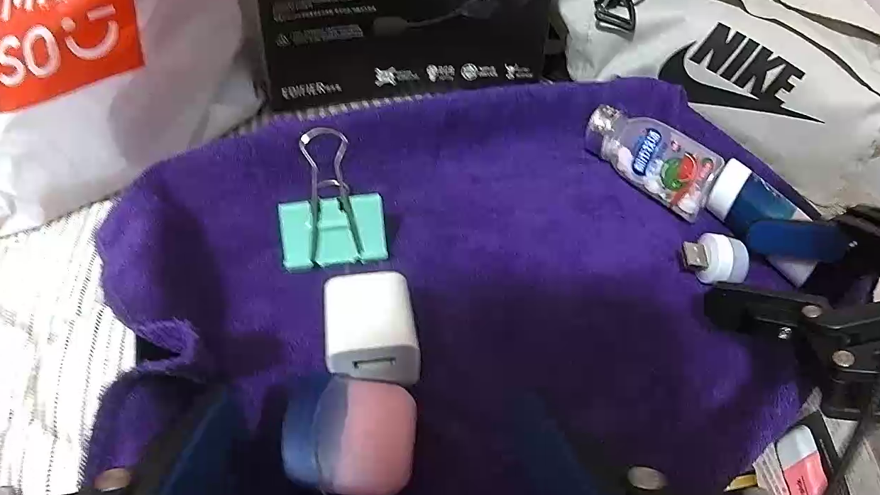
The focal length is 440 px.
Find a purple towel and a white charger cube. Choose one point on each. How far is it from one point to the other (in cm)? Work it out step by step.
Purple towel: pixel (514, 236), depth ≈ 18.7 cm
White charger cube: pixel (370, 325), depth ≈ 12.7 cm
Offset across the image ≈ 7.0 cm
Depth offset = 18.7 − 12.7 = 6.0 cm
Distance = √(offset across the image² + depth offset²) = √(7.0² + 6.0²) = 9.2 cm
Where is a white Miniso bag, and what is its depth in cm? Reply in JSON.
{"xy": [60, 9], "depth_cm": 12.5}
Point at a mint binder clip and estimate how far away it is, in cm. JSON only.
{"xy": [333, 233], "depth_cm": 17.3}
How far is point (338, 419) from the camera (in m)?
0.113
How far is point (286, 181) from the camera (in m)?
0.199
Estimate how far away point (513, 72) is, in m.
0.297
